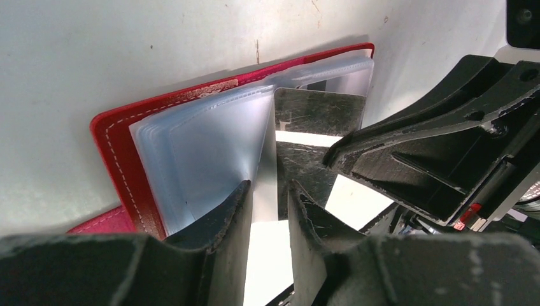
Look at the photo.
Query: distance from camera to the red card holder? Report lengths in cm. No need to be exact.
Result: 11 cm
